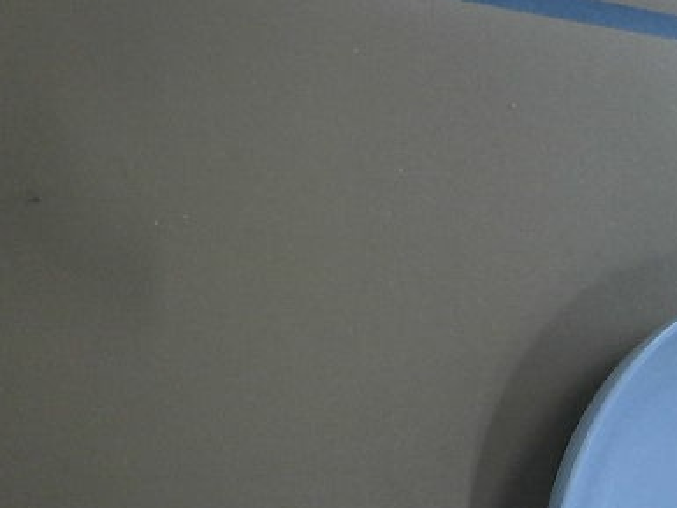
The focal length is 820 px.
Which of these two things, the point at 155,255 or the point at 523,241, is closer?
the point at 155,255

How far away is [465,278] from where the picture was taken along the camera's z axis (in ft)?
0.93

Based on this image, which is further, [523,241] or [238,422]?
[523,241]

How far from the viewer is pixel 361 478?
10.67 inches

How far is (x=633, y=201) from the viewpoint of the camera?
12.22 inches

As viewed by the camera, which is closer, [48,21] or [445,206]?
[48,21]

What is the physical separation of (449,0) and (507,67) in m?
0.03

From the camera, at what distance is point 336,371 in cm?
26.7

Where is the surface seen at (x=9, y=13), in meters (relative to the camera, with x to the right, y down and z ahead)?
(-0.090, -0.067, 0.230)

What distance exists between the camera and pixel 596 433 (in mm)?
292

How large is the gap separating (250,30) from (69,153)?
0.215 ft

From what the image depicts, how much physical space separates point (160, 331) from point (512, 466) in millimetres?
133

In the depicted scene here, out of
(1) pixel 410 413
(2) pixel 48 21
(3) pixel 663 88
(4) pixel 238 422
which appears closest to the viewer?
(2) pixel 48 21

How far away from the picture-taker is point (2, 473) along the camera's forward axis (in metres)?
0.23

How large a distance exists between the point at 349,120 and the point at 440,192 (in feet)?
0.13

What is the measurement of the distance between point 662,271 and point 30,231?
22.8 cm

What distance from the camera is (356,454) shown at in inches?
10.63

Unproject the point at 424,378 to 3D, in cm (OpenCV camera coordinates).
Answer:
(2.9, 4.2, 27.9)

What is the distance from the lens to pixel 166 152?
0.25 meters

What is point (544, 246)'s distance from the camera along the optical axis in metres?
0.29

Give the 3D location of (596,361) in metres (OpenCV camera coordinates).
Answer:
(0.097, 0.041, 0.305)

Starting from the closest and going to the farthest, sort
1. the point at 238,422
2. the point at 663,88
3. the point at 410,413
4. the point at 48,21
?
the point at 48,21 < the point at 238,422 < the point at 410,413 < the point at 663,88

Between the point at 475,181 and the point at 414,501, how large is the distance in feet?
0.36
